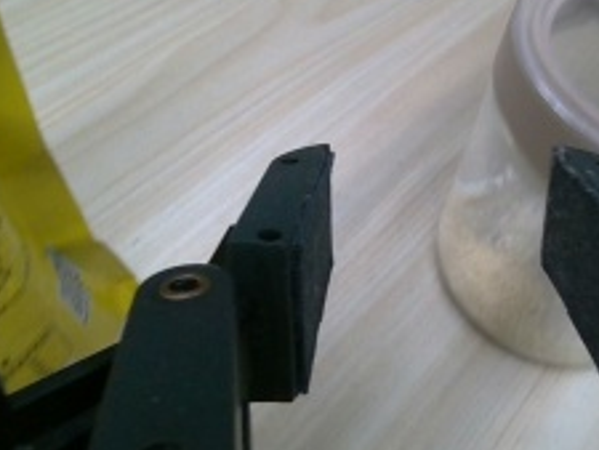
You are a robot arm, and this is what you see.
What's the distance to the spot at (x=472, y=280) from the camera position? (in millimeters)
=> 182 mm.
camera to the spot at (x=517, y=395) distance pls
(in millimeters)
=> 168 mm.
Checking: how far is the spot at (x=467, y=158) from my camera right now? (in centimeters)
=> 20 cm.
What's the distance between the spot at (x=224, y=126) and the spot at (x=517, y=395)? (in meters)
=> 0.14 m.
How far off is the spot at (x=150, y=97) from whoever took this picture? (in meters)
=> 0.23 m.
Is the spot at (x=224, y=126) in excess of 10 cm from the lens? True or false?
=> True.
